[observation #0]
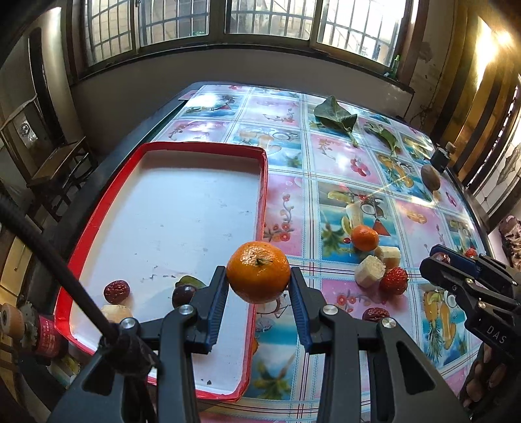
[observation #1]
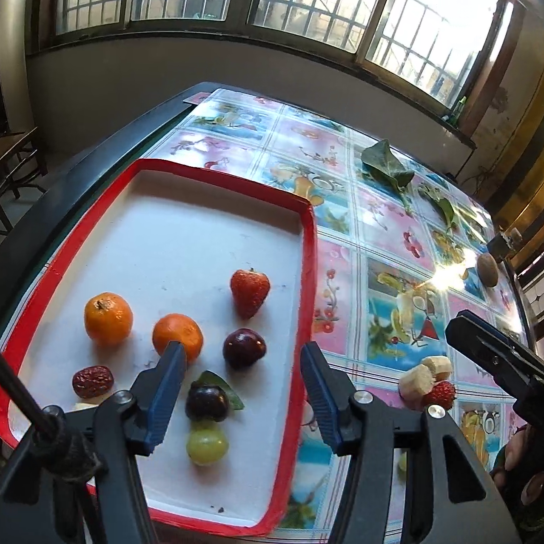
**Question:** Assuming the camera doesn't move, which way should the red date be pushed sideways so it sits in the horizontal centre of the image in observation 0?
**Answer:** left

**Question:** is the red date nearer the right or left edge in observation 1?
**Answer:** left

